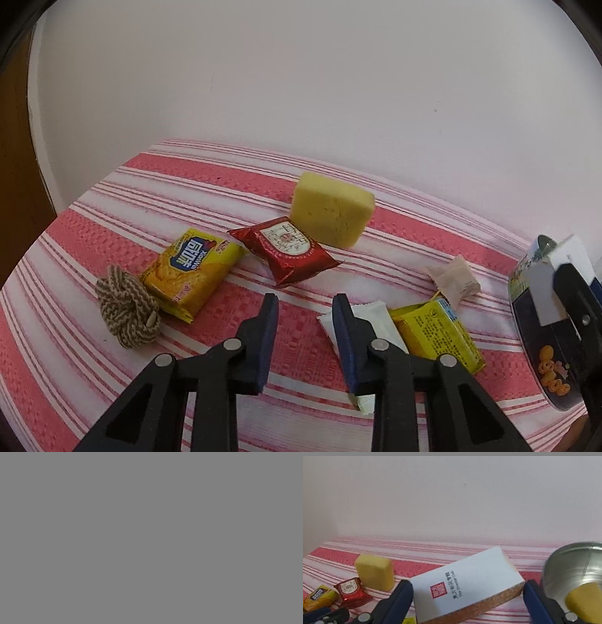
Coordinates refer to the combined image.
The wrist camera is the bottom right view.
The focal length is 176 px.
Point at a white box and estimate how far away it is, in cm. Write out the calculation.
Location: (466, 586)
Edge pixels: (456, 561), (476, 616)
Size in the image = √((476 - 456)² + (616 - 561)²) = 59 px
Actual size ≈ 4.0 cm
Depth = focal length · actual size / size in the image = 176 · 4.0 / 59 = 11.9 cm
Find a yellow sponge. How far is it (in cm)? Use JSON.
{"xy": [592, 603], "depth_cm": 14.8}
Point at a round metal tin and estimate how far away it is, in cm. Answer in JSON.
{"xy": [594, 562], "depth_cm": 25.4}
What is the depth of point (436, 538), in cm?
43.3
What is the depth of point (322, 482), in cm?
41.7
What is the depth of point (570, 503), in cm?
33.9
